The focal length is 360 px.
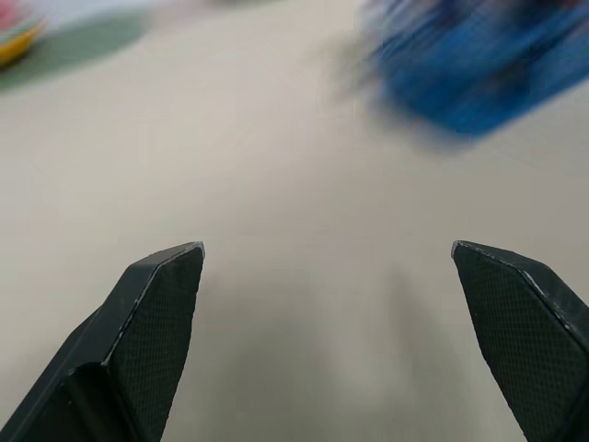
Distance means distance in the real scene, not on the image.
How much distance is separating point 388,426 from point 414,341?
0.030 metres

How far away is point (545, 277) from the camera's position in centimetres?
7.1

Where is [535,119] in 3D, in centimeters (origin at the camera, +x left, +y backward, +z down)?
(-13.3, -20.1, -5.7)

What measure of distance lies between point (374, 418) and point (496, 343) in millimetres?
42

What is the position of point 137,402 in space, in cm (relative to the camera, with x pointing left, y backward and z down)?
(2.7, -6.3, 3.2)

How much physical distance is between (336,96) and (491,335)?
0.649 ft

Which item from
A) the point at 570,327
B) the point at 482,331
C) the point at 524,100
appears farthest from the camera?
the point at 524,100

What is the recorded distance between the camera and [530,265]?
7.5 centimetres

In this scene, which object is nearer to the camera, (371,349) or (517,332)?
(517,332)

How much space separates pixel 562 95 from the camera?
0.212 metres

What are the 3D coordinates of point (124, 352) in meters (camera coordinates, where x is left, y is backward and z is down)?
(0.028, -0.060, 0.022)

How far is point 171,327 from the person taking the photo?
3.08 inches

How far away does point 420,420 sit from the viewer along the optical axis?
96 mm

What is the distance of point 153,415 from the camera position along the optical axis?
0.067 meters

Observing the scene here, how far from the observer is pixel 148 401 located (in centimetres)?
6.6

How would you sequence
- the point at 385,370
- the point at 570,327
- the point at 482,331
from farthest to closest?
the point at 385,370, the point at 482,331, the point at 570,327

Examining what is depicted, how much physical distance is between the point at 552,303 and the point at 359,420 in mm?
63

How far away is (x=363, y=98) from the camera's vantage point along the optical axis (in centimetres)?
23.9

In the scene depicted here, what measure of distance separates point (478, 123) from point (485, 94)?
16 millimetres

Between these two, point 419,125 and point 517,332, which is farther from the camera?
point 419,125

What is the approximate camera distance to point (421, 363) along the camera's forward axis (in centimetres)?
11.3

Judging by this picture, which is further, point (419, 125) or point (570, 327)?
point (419, 125)
